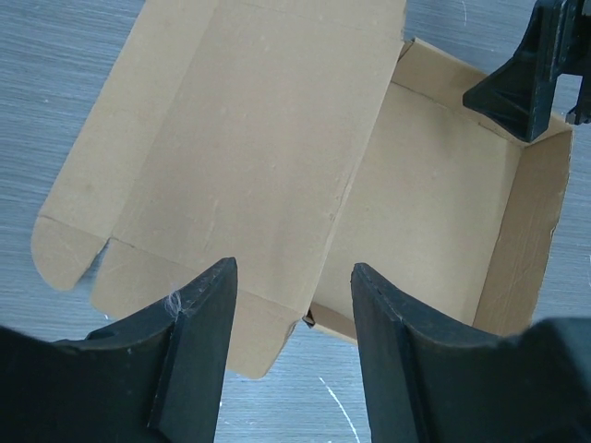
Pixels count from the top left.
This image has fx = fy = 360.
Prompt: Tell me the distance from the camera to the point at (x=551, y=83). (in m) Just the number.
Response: 0.252

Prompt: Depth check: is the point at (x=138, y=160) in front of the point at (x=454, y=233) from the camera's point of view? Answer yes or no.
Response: yes

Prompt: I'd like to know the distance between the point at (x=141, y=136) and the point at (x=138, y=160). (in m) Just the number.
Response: 0.022

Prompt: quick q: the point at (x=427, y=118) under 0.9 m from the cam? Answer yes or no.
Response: yes

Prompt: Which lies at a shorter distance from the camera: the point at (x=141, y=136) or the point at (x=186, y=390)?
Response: point at (x=186, y=390)

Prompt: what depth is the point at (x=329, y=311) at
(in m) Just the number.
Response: 0.333

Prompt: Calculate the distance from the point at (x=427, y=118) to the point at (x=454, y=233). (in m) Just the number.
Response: 0.124

